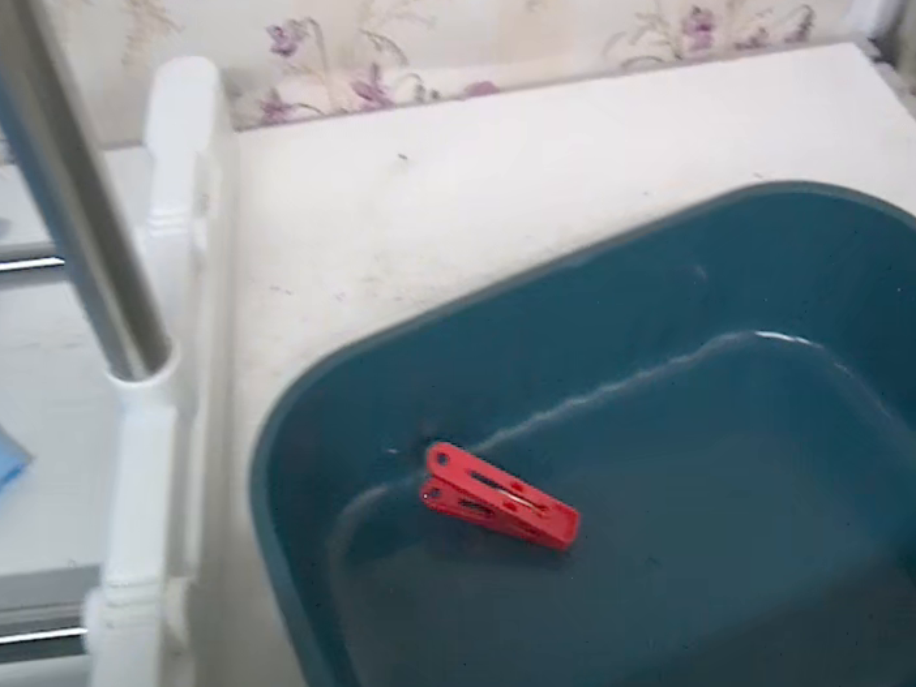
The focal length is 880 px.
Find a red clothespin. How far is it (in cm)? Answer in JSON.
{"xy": [466, 489], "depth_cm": 30.1}
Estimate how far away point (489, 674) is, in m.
0.29
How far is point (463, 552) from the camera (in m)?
0.31
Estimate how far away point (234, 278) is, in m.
0.40
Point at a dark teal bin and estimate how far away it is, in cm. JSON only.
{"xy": [874, 494], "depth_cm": 31.4}
